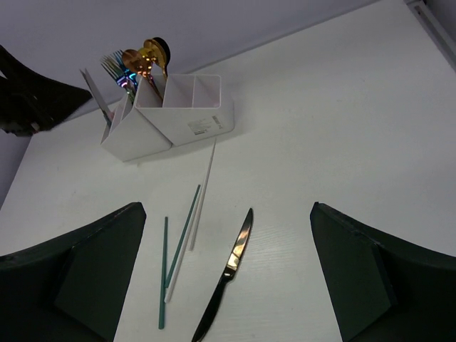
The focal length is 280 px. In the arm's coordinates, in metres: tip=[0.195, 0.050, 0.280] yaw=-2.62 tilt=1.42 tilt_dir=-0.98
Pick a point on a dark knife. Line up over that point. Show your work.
Dark knife: pixel (236, 254)
Spot straight below the gripper: (310, 288)
Error right in the picture ≈ -0.103 m
Error up in the picture ≈ 0.055 m
Picture right, in the arm's axes = (cos(yaw), sin(yaw)) = (cos(-2.62), sin(-2.62)) = (-0.867, -0.498)
Picture up, in the arm's axes = (-sin(yaw), cos(yaw)) = (0.498, -0.867)
Move = error right × picture right + error up × picture up = -0.103 × (-0.867, -0.498) + 0.055 × (0.498, -0.867) = (0.117, 0.004) m
Goal = tip + move = (0.195, 0.050) + (0.117, 0.004) = (0.312, 0.054) m
Length of the move = √(0.117² + 0.004²) = 0.117 m
Lined up before the move (within 0.02 m)? 0.117 ≥ 0.02, so no
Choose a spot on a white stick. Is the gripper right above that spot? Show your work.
White stick: pixel (204, 185)
Spot straight below the gripper: (310, 288)
Error right in the picture ≈ -0.167 m
Error up in the picture ≈ 0.191 m
Picture right, in the arm's axes = (cos(yaw), sin(yaw)) = (cos(-2.62), sin(-2.62)) = (-0.867, -0.498)
Picture up, in the arm's axes = (-sin(yaw), cos(yaw)) = (0.498, -0.867)
Move = error right × picture right + error up × picture up = -0.167 × (-0.867, -0.498) + 0.191 × (0.498, -0.867) = (0.240, -0.082) m
Goal = tip + move = (0.195, 0.050) + (0.240, -0.082) = (0.435, -0.032) m
Length of the move = √(0.240² + (-0.082)²) = 0.254 m
Lined up (within 0.02 m)? 0.254 ≥ 0.02, so no
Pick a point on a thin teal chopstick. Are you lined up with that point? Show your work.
Thin teal chopstick: pixel (182, 235)
Spot straight below the gripper: (310, 288)
Error right in the picture ≈ -0.204 m
Error up in the picture ≈ 0.098 m
Picture right, in the arm's axes = (cos(yaw), sin(yaw)) = (cos(-2.62), sin(-2.62)) = (-0.867, -0.498)
Picture up, in the arm's axes = (-sin(yaw), cos(yaw)) = (0.498, -0.867)
Move = error right × picture right + error up × picture up = -0.204 × (-0.867, -0.498) + 0.098 × (0.498, -0.867) = (0.226, 0.017) m
Goal = tip + move = (0.195, 0.050) + (0.226, 0.017) = (0.421, 0.067) m
Length of the move = √(0.226² + 0.017²) = 0.227 m
Lined up (within 0.02 m)? 0.227 ≥ 0.02, so no
